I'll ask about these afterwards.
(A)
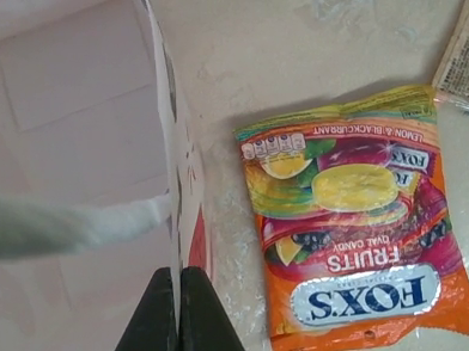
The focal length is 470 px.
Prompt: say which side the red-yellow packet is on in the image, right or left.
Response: Right.

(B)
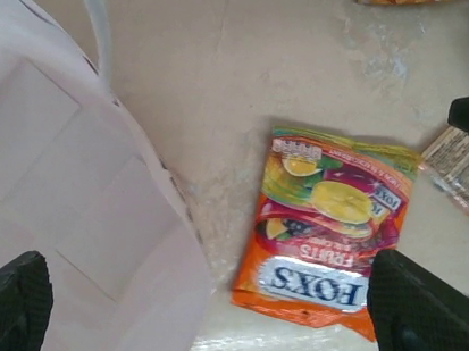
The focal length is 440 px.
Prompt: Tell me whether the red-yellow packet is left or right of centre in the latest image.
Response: Right.

